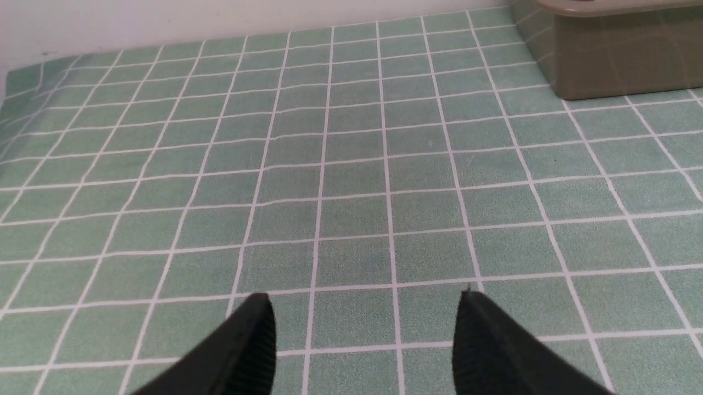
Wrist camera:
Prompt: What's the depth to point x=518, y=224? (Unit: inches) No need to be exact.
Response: 12 in

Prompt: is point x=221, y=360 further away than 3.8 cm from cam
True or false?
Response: true

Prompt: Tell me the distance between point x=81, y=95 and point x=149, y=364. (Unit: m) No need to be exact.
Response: 0.32 m

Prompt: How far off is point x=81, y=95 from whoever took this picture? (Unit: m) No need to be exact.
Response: 0.47 m

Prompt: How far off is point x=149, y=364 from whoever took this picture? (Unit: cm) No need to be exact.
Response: 26 cm

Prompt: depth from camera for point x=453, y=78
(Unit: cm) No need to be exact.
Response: 43 cm

